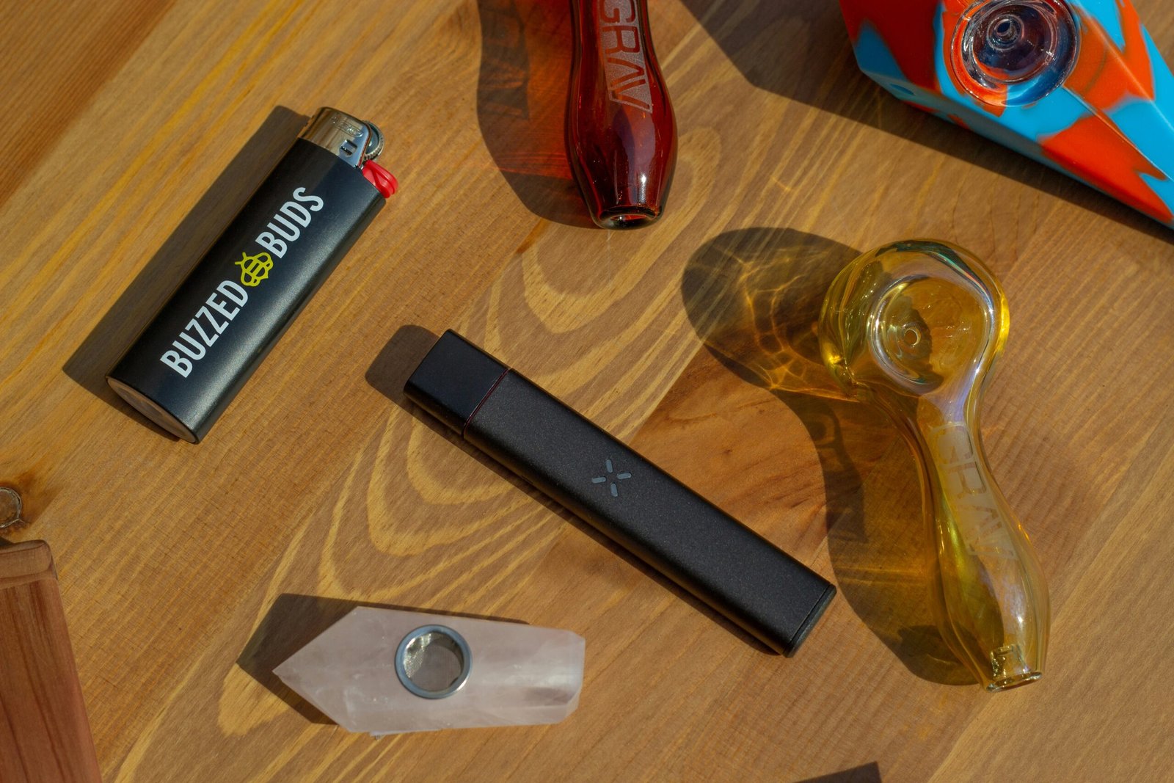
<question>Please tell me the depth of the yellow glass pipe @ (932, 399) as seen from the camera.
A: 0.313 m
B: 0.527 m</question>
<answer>A</answer>
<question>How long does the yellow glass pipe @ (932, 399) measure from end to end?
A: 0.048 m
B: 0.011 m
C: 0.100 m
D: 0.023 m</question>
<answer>C</answer>
